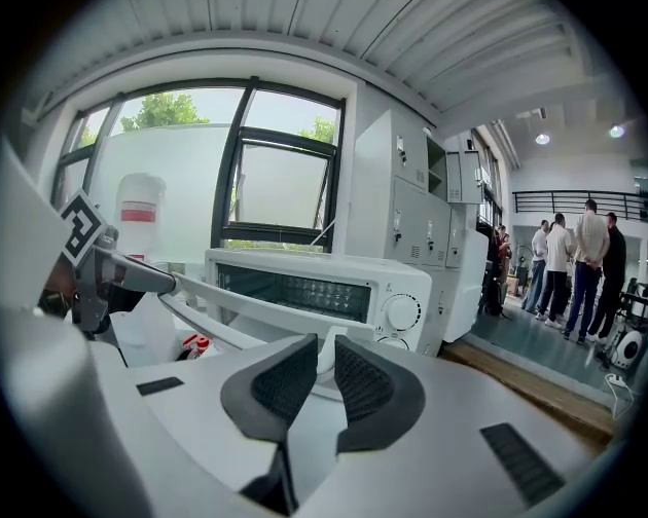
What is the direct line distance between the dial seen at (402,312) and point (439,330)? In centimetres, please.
131.6 cm.
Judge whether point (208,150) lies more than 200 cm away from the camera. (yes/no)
No.
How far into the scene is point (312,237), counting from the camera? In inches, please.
51.5 in.
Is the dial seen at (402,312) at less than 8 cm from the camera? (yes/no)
No.
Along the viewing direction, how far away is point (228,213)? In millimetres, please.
1069 mm.
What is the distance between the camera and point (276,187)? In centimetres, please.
129.9 cm.
